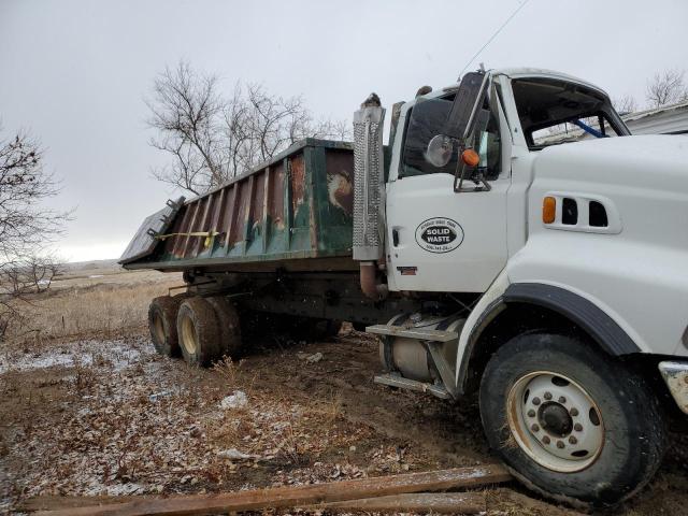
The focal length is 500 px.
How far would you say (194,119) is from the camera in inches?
1012

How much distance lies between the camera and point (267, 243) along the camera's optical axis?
5.30 meters

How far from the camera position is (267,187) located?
5324mm

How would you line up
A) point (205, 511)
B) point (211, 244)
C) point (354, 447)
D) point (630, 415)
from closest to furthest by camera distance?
point (630, 415)
point (205, 511)
point (354, 447)
point (211, 244)

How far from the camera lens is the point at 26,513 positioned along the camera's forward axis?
3.11m

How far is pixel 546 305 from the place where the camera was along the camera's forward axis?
2.69 meters

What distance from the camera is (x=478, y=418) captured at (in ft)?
14.0

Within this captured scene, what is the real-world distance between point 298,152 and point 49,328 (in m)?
10.9

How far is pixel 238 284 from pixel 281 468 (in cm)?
420

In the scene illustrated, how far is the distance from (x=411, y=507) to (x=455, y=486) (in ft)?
1.21

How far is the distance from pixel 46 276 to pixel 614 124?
10.3 m

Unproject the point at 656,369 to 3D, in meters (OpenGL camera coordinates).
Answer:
(1.63, -0.58, -2.59)

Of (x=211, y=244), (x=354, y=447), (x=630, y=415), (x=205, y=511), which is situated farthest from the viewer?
(x=211, y=244)

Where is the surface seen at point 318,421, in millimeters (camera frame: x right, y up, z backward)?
(-220, -1429, -4328)

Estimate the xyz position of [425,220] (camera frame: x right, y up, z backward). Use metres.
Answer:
(0.59, 0.27, -3.63)

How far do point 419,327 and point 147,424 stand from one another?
2.75 meters

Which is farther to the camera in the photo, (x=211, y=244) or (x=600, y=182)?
(x=211, y=244)

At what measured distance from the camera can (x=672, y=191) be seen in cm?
248

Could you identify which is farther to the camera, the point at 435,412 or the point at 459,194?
the point at 435,412

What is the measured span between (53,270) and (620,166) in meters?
10.6

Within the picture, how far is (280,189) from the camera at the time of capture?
515 cm

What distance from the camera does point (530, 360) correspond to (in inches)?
110

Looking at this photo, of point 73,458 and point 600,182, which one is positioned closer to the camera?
point 600,182
